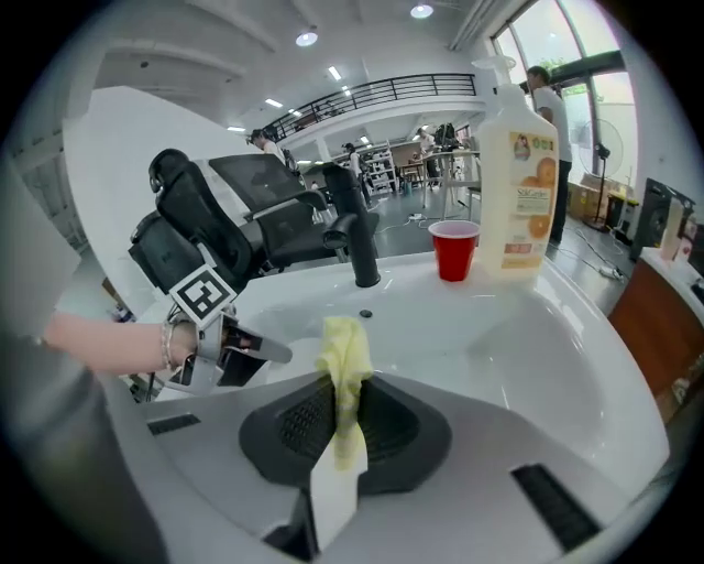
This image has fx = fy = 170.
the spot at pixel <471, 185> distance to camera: 132.2 centimeters
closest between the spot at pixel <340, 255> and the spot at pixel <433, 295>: The spot at pixel <433, 295>
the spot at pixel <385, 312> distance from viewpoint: 23.4 centimeters
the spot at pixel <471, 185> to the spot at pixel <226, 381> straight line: 215.4 centimeters
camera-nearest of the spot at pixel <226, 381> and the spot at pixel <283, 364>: The spot at pixel <226, 381>
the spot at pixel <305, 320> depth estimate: 28.1 centimeters
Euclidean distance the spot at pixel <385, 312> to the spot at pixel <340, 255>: 39.6 centimeters
